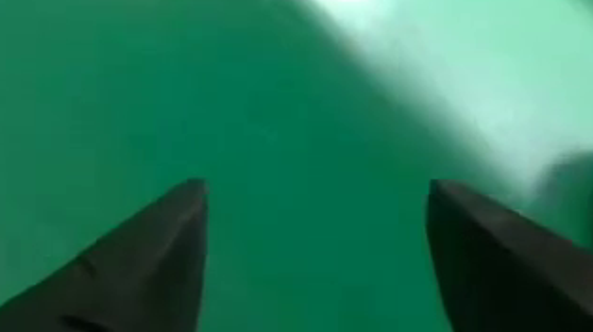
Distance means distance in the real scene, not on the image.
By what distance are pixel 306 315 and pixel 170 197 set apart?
0.090m

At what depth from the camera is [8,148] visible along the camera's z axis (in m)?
0.172

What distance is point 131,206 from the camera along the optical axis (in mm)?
176

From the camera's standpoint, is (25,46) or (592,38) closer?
(25,46)

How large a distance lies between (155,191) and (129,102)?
1.30 inches

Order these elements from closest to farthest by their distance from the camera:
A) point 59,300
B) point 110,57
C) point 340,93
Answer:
point 59,300 < point 110,57 < point 340,93

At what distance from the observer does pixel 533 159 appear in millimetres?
239

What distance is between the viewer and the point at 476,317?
3.57 inches

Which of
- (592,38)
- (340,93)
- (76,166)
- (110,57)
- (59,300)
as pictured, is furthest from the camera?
(592,38)

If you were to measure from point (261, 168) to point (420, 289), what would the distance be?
0.200 ft

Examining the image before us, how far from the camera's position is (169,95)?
0.200 metres

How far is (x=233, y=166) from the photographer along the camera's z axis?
19.4cm

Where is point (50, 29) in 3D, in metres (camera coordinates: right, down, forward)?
(-0.082, -0.046, 0.198)

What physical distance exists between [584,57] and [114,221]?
8.99 inches

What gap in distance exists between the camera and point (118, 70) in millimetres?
198

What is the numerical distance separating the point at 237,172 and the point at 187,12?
0.069 meters

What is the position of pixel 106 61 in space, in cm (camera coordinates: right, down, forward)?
(-6.3, -3.5, 19.9)

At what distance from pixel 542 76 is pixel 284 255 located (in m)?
0.155

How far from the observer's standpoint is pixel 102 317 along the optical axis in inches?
2.45

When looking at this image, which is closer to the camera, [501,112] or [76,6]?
[76,6]

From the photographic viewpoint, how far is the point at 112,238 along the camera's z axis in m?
0.081

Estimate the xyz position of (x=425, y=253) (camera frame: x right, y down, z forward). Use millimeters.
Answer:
(41, 27, 200)

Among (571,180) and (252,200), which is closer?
(252,200)
